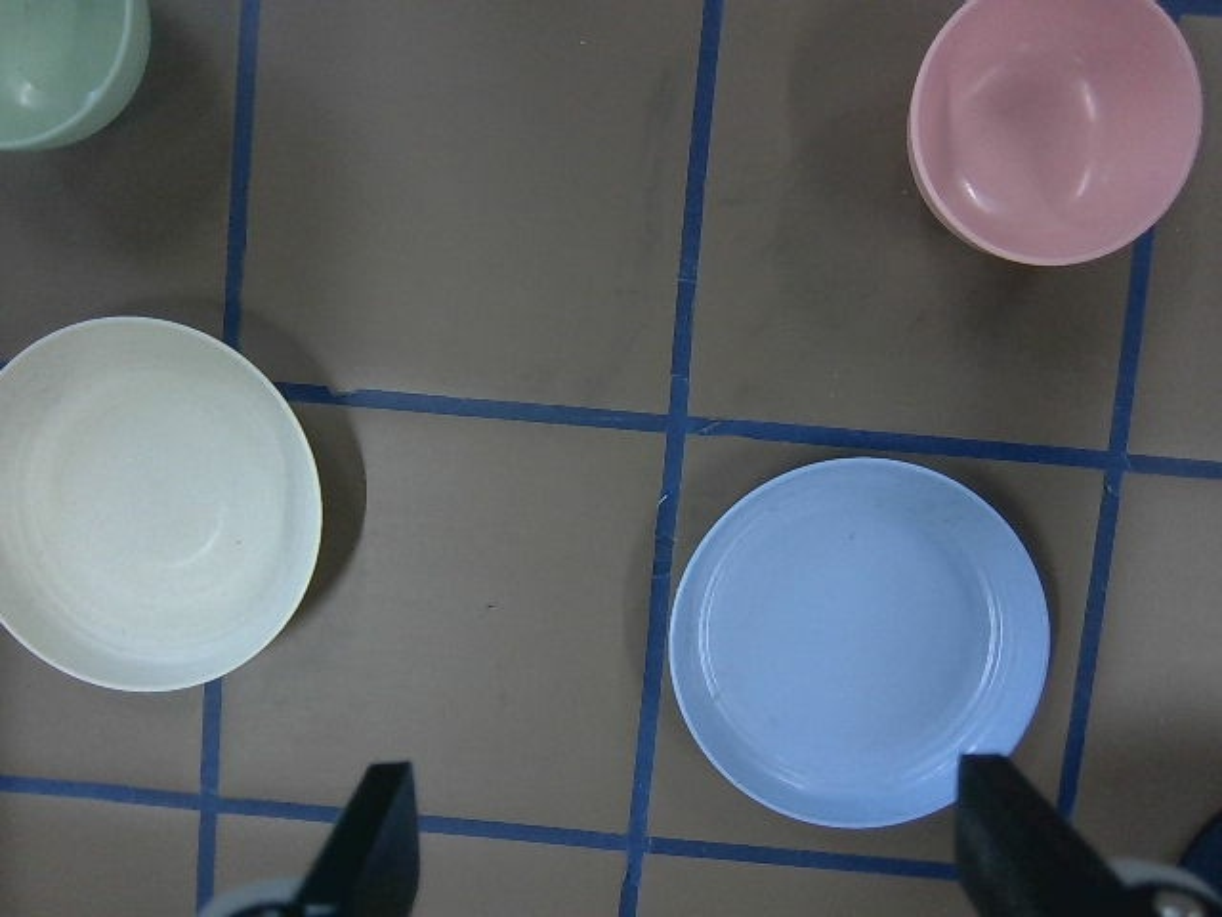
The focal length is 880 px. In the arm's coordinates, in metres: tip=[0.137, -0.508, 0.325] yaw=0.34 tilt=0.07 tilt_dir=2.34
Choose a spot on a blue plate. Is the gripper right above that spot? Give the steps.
Blue plate: pixel (860, 642)
Spot straight below the gripper: (657, 545)
Gap right in the image: about 0.112 m
Gap up in the image: about -0.055 m
Image right, in the arm's axes = (cos(yaw), sin(yaw)) = (cos(0.34), sin(0.34)) = (0.943, 0.333)
Image up, in the arm's axes = (-sin(yaw), cos(yaw)) = (-0.333, 0.943)
Move = gap right * image right + gap up * image up = 0.112 * (0.943, 0.333) + (-0.055) * (-0.333, 0.943) = (0.124, -0.015) m
Goal = tip + move = (0.137, -0.508) + (0.124, -0.015) = (0.261, -0.523) m
Length of the move = sqrt(0.124^2 + (-0.015)^2) = 0.125 m
Lined up (within 0.02 m)? 0.125 >= 0.02, so no
